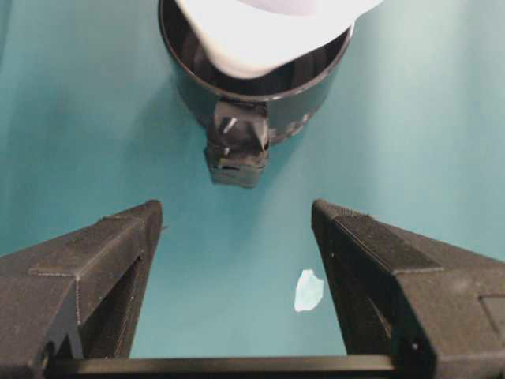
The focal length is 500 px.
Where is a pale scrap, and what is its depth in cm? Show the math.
Position in the image: (308, 290)
Edges: (309, 268), (309, 311)
Size in pixels = 311 - 268 = 43 px
Physical size ~ 1.8 cm
Distance = focal length * physical size / size in pixels = 500 * 1.8 / 43 = 20.9 cm
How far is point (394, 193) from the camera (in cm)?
22.6
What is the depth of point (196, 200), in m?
0.22
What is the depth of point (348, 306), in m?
0.13
